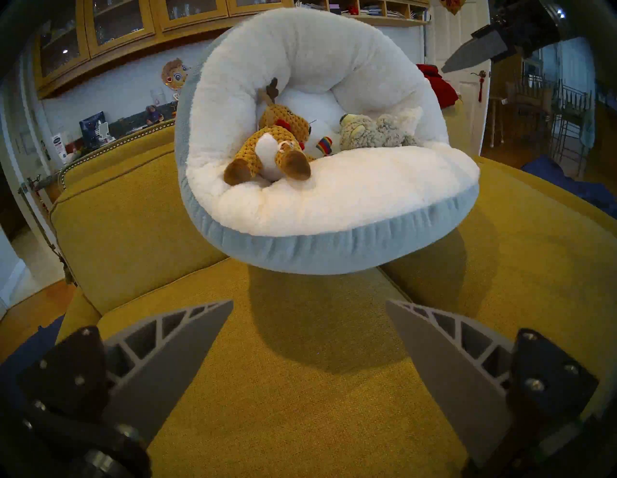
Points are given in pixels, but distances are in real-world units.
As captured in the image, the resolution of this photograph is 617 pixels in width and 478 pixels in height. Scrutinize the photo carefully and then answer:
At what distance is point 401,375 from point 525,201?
1.739 feet

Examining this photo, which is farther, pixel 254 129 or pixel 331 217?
pixel 254 129

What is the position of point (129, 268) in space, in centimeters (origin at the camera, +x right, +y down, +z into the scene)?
(-38.7, 6.2, 46.2)

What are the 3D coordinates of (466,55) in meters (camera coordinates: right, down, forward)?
(0.172, -0.202, 0.208)

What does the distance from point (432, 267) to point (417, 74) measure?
0.373m

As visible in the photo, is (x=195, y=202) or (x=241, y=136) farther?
(x=241, y=136)

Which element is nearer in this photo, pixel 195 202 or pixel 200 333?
pixel 200 333

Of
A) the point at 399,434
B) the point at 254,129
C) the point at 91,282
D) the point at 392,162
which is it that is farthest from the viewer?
the point at 91,282

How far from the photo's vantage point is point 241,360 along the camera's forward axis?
0.289 metres

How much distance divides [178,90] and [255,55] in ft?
5.570

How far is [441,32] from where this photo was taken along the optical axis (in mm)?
1849

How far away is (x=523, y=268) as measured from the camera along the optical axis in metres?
0.332

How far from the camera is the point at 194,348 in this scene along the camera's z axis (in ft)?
0.260

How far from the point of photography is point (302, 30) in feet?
0.977

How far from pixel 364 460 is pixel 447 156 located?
1.241 ft

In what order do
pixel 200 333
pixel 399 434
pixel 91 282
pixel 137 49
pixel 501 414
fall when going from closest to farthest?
pixel 501 414 → pixel 200 333 → pixel 399 434 → pixel 91 282 → pixel 137 49

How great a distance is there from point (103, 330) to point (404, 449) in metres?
0.537

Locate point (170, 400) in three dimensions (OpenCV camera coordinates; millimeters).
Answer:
(-44, 51, 65)

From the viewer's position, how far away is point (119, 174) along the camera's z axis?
17.90 inches

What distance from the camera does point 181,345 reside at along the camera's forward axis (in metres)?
0.073

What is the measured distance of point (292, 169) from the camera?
8.95 inches

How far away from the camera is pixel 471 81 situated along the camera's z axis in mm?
1872

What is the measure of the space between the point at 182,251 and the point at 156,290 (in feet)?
0.337
